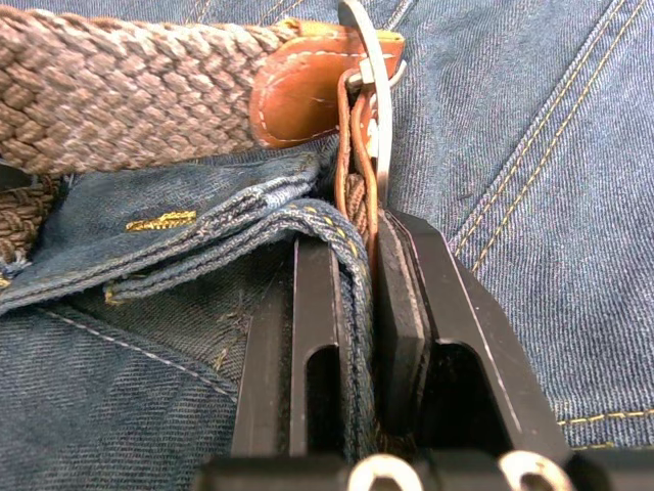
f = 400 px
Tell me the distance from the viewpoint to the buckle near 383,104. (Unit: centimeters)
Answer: 8.0
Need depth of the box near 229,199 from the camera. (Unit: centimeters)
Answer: Box not found
